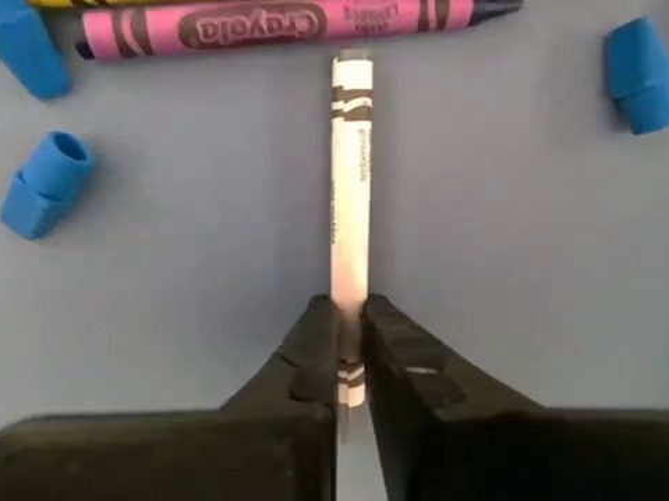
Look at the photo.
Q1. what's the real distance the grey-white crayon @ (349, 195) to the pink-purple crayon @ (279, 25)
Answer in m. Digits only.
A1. 0.037

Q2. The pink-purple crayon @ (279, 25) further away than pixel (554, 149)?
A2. no

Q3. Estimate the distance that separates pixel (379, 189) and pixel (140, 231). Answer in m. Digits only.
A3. 0.055

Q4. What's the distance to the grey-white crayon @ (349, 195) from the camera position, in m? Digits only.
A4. 0.100

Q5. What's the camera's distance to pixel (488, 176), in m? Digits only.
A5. 0.113

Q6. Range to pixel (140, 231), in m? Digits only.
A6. 0.099

